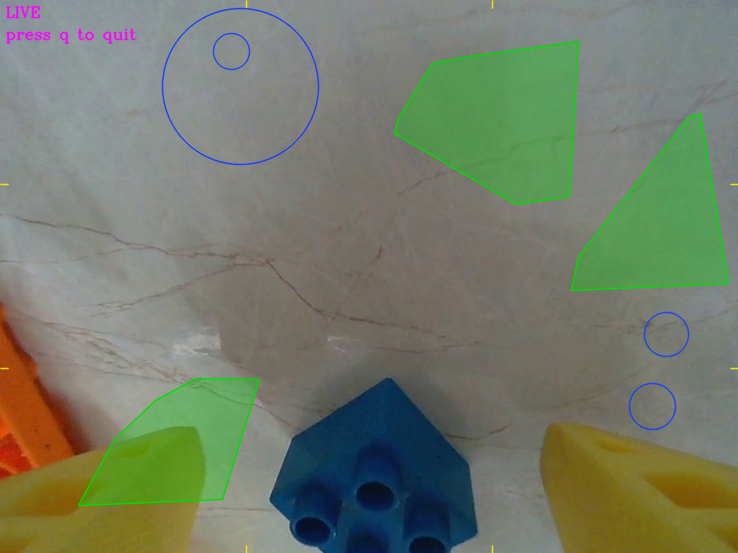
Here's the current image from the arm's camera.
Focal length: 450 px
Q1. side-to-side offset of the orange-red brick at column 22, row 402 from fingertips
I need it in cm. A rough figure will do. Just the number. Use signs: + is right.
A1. -8

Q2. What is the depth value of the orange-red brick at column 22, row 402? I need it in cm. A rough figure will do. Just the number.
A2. 11

